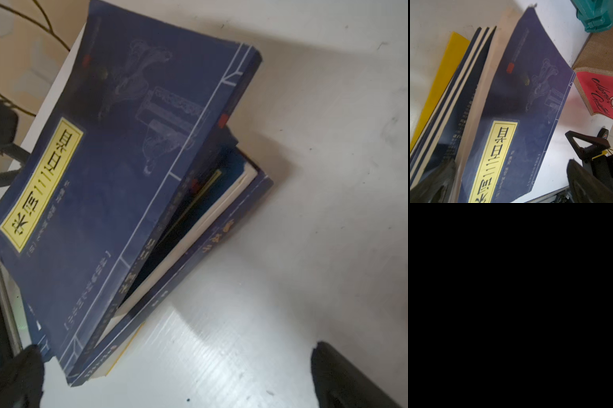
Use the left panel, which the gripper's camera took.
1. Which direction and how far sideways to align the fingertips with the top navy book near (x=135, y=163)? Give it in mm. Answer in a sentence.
My estimate is 22 mm left.
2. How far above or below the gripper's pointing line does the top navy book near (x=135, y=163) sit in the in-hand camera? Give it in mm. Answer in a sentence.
Go 43 mm up.
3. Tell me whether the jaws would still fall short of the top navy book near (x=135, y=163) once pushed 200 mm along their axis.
no
